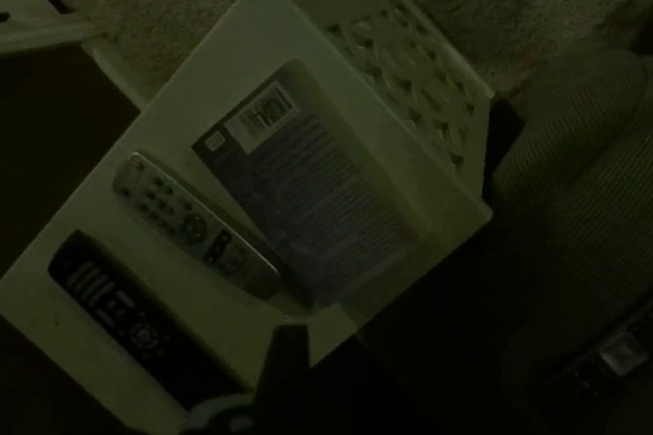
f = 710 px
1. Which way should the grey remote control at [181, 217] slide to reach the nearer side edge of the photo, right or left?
Left
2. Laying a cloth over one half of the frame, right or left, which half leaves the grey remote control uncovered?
Right
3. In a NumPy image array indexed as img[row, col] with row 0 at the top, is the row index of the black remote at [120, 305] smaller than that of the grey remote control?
No
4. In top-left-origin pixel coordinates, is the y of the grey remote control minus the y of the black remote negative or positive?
Negative
